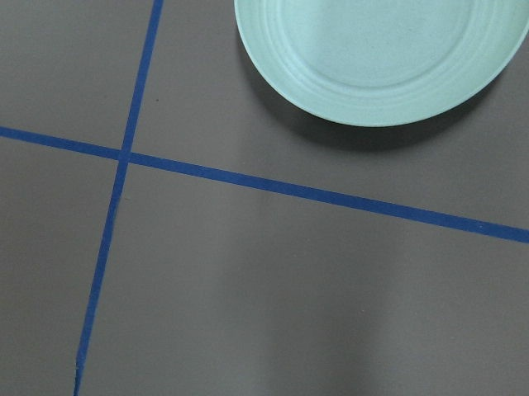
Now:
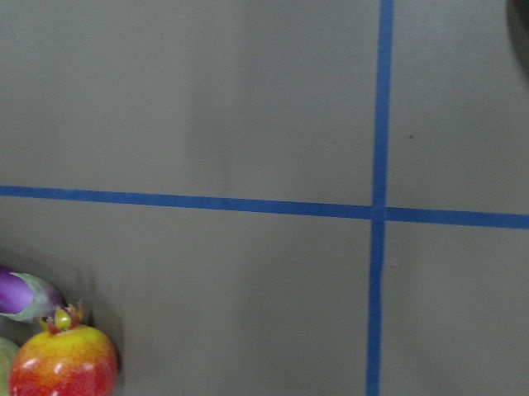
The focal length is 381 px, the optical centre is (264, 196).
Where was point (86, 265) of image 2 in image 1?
out of view
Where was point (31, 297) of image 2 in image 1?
out of view
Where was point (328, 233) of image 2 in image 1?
[89, 166]
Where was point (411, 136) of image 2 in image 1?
[156, 102]
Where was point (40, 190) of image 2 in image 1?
out of view
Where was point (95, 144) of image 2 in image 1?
out of view
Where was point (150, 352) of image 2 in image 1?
out of view
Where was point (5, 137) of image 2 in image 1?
out of view
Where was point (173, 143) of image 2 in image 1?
out of view
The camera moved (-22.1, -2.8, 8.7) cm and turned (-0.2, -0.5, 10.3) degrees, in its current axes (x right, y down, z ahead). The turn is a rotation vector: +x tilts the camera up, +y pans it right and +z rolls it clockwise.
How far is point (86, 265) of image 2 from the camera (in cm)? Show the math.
Same point in image 1: out of view, so can't triangulate
Depth by eye ≈ 34.1 cm
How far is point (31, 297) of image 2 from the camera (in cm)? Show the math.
Same point in image 1: out of view, so can't triangulate
Depth by eye ≈ 31.3 cm
